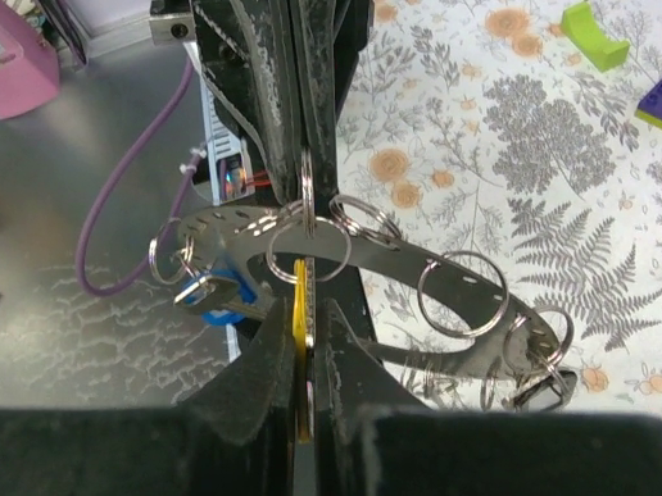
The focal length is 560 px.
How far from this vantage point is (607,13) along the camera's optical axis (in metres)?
0.59

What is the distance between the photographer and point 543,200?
1.676ft

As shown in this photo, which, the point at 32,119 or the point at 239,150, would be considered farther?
the point at 32,119

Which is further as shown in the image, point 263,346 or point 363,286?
point 363,286

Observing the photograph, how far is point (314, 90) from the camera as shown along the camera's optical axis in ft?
0.45

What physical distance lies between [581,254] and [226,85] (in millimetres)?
393

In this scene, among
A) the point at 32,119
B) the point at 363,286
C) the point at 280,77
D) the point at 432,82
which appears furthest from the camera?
the point at 32,119

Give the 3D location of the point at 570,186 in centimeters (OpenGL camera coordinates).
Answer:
(21.8, 5.6, -51.2)

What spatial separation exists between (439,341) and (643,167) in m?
0.24

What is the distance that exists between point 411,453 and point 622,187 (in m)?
0.54

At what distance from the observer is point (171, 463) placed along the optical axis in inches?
1.22

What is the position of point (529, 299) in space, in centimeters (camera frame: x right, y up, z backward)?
(16.6, -4.3, -47.3)

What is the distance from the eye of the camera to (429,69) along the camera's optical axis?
609mm

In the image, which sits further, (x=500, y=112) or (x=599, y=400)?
(x=500, y=112)

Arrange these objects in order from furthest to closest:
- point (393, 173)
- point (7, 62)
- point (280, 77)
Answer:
1. point (7, 62)
2. point (393, 173)
3. point (280, 77)

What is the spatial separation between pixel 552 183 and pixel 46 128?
0.60 metres

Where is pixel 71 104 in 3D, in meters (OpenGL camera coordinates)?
(-0.340, 0.188, -0.706)

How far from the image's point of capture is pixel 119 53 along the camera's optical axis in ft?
2.41

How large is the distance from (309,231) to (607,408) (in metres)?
0.37

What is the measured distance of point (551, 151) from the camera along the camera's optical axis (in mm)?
532

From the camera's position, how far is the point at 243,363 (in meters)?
0.10

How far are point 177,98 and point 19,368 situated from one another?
350mm

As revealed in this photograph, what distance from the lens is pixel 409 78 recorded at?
60.8 cm
